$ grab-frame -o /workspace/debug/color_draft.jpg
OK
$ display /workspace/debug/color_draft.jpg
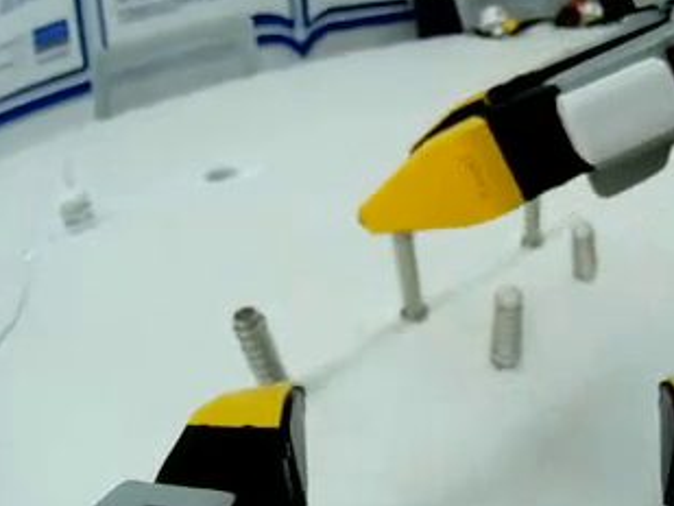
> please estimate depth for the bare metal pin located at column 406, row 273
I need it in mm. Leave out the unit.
249
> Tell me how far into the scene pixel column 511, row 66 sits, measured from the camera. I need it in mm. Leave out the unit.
805
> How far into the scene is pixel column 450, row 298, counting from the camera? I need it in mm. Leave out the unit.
276
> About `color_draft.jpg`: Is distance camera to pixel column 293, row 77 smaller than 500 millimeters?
no
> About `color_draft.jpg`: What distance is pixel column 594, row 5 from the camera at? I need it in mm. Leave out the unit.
1348
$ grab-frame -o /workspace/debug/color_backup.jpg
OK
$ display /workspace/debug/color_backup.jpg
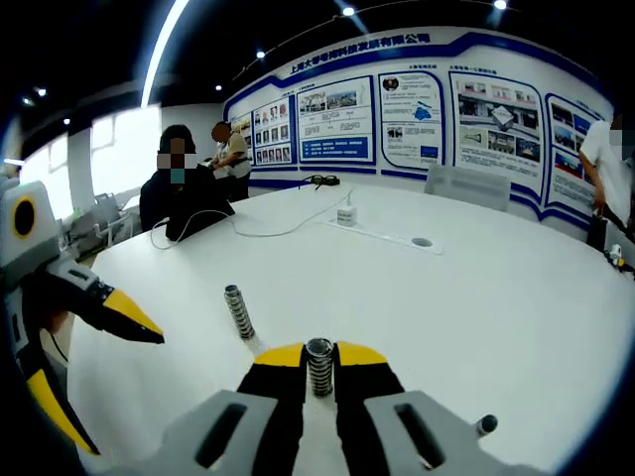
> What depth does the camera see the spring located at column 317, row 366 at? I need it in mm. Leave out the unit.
108
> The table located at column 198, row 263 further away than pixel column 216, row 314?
yes
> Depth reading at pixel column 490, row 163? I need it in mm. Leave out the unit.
1292
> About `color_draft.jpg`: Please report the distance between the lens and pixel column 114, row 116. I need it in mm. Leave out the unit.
940
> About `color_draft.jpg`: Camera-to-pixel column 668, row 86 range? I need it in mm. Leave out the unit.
89
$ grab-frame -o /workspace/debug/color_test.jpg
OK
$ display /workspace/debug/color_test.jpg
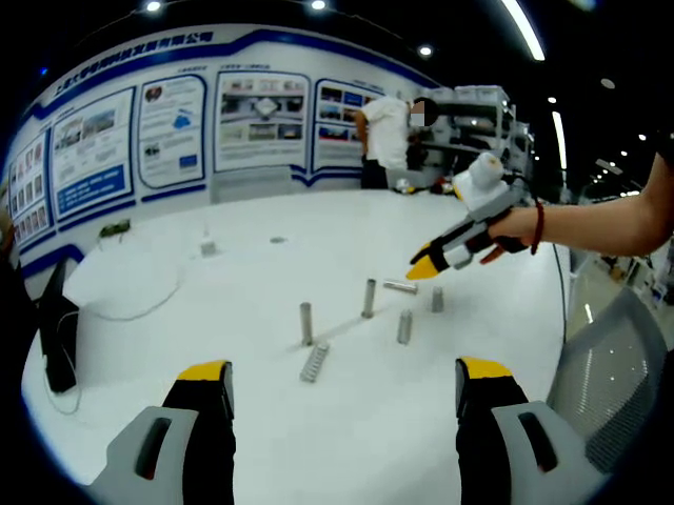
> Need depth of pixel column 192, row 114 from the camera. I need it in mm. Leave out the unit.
1352
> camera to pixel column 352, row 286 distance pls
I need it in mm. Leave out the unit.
371
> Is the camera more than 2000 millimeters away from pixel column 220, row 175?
no
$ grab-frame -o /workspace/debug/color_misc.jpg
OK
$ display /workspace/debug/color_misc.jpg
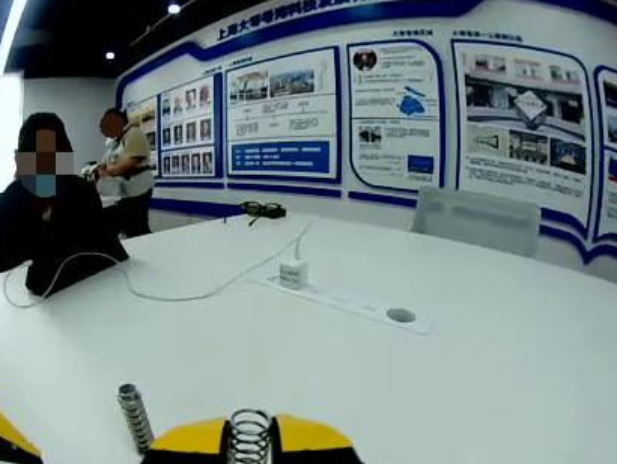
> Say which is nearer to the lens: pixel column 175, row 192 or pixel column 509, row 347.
pixel column 509, row 347
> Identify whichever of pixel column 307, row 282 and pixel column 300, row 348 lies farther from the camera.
pixel column 307, row 282
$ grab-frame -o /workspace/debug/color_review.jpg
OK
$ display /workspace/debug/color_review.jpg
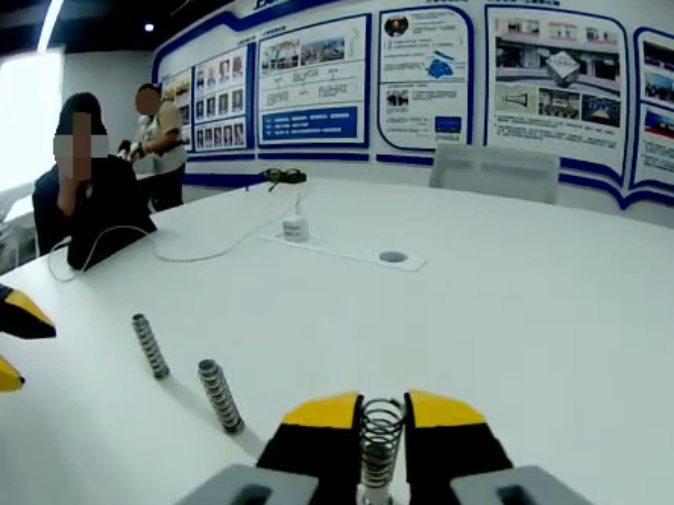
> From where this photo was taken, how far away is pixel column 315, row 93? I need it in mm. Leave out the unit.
2354
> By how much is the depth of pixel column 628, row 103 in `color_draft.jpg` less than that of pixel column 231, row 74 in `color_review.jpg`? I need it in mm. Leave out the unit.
2690
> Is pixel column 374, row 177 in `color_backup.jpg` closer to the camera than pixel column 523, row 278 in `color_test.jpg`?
no
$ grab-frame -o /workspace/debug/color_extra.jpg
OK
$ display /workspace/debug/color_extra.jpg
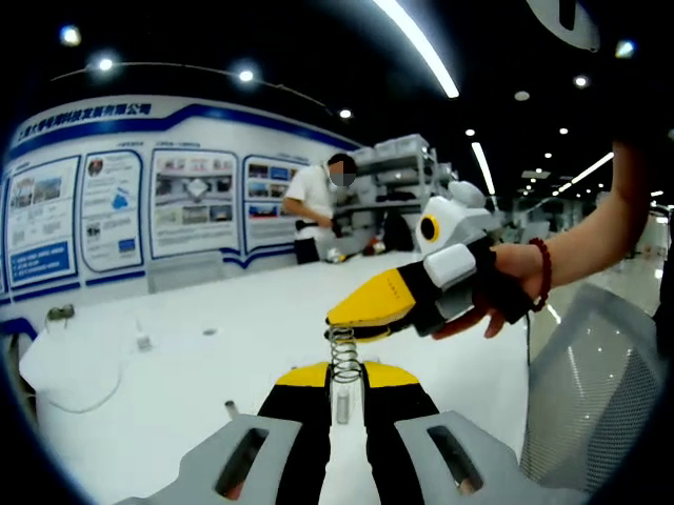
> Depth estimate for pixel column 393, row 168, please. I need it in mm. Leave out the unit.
2779
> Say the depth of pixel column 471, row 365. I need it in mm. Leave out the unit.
286
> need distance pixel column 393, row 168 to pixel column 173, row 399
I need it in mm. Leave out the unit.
3081
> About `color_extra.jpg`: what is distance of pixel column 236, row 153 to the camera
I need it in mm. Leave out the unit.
2043
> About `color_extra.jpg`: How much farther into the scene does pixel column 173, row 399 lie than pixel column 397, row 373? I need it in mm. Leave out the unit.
119
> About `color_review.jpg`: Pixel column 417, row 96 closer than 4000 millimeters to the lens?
yes
